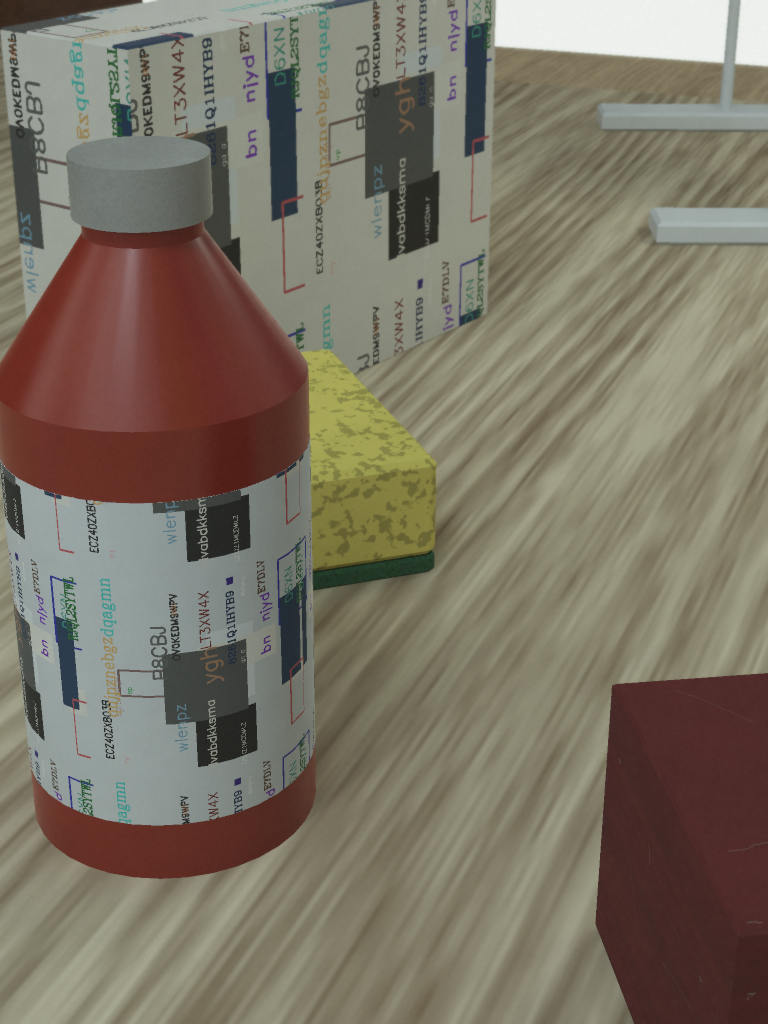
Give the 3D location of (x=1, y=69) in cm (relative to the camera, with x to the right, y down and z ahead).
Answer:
(-28.2, -32.7, 126.0)

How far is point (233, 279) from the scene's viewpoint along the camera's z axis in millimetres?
365

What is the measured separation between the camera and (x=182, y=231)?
35.5 centimetres

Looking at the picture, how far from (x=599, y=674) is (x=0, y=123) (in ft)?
2.471

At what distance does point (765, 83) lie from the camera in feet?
14.829

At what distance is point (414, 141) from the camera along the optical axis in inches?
26.79

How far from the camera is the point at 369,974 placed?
365 mm

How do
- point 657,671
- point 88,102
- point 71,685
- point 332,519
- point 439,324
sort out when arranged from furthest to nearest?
point 439,324 → point 88,102 → point 332,519 → point 657,671 → point 71,685

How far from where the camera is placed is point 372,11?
2.093 ft

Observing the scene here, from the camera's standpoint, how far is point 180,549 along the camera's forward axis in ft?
1.179

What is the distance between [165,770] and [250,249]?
0.922ft

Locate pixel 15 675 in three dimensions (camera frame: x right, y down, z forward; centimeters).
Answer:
(-10.3, 4.6, 47.7)

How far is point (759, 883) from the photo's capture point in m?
0.293

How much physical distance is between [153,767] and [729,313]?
0.456 metres

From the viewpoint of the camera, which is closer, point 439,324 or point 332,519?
point 332,519

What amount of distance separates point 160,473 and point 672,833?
125mm

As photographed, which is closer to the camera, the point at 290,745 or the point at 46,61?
the point at 290,745

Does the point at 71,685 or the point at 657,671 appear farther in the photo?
the point at 657,671

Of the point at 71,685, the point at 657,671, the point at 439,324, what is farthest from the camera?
the point at 439,324

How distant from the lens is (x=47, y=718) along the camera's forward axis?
388 mm

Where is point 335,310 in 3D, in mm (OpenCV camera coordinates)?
(-19, -79, 668)

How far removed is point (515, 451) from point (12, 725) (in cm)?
23.6

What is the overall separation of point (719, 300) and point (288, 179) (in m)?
0.244
